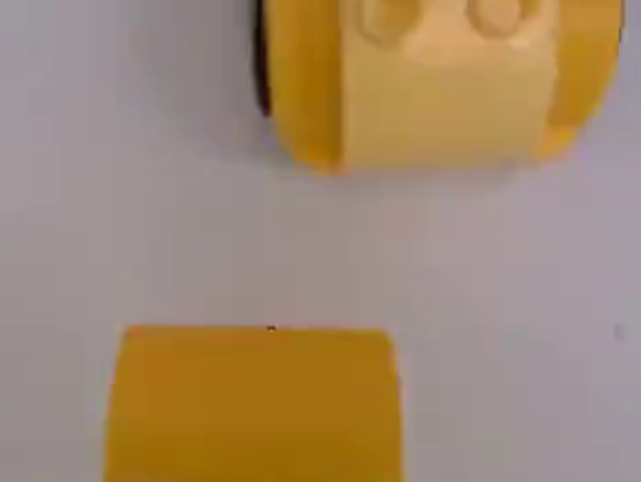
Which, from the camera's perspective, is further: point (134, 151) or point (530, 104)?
point (134, 151)

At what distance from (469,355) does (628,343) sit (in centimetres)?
3.3

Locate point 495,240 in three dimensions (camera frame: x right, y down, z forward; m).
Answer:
(0.036, 0.000, 0.155)

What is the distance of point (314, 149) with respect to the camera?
131 mm

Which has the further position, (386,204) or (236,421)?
(386,204)

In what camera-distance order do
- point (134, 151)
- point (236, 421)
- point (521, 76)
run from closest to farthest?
point (236, 421)
point (521, 76)
point (134, 151)

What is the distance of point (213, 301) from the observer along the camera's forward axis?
156 mm

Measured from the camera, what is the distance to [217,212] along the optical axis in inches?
6.05

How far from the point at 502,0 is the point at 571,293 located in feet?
0.227

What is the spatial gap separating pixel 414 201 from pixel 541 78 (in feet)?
0.143

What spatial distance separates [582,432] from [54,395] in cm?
11.8

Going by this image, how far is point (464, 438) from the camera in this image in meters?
0.160

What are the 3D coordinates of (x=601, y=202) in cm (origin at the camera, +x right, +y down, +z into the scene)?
(5.7, -0.7, 15.4)

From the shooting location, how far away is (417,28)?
11.1 cm

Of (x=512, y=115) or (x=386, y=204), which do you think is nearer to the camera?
(x=512, y=115)

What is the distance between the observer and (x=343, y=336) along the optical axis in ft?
0.283

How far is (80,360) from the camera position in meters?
0.157

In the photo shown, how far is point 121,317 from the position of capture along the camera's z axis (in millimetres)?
156

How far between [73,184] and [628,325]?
0.398 ft

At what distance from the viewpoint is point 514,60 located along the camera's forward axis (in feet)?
0.374

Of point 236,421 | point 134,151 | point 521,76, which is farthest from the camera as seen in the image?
point 134,151

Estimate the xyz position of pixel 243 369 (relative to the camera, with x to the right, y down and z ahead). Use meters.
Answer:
(-0.009, 0.014, 0.080)

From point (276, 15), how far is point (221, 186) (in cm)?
4.4
